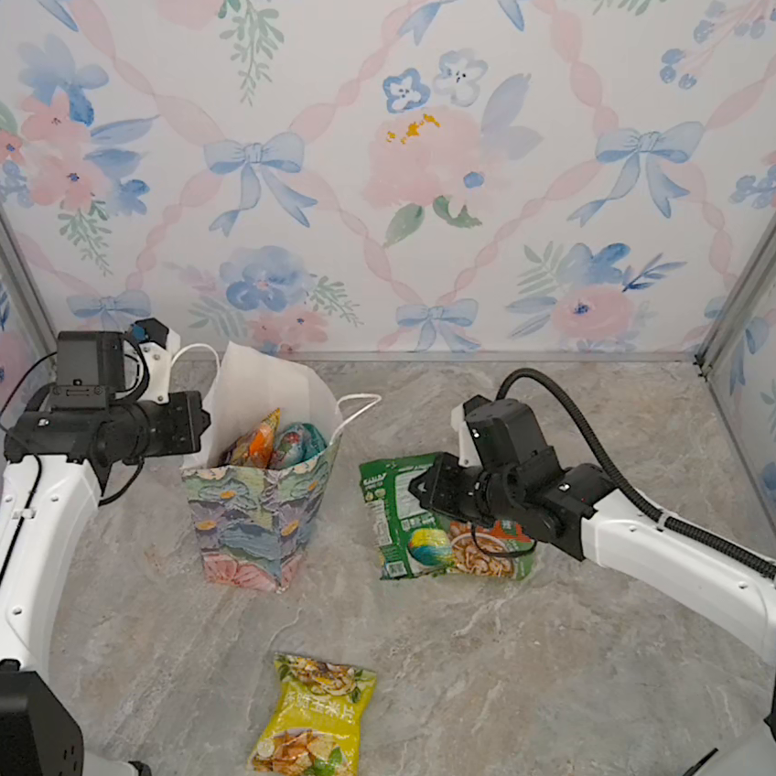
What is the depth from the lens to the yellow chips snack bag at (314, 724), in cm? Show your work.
Edge pixels: (266, 714), (362, 733)
Actual size ≈ 11.5 cm
Apparent size = sqrt((362 - 266)^2 + (733 - 714)^2) = 98 px
Focal length ≈ 680 px
Depth = focal length * actual size / apparent size = 680 * 11.5 / 98 = 79.8 cm
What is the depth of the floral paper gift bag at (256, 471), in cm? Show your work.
Edge pixels: (227, 586), (285, 356)
Actual size ≈ 32.7 cm
Apparent size = sqrt((285 - 227)^2 + (586 - 356)^2) = 237 px
Depth = focal length * actual size / apparent size = 680 * 32.7 / 237 = 93.8 cm
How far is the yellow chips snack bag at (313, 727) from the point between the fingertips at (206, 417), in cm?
38.6
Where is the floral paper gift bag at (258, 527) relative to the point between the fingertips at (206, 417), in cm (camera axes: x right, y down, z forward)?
6.1, 13.5, 1.6
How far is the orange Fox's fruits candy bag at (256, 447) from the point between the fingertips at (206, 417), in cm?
9.1
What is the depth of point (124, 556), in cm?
98.4
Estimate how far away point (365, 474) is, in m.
0.940
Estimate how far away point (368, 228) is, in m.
1.075
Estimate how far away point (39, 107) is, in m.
0.919
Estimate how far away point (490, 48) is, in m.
0.874
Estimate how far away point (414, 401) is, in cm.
117.8
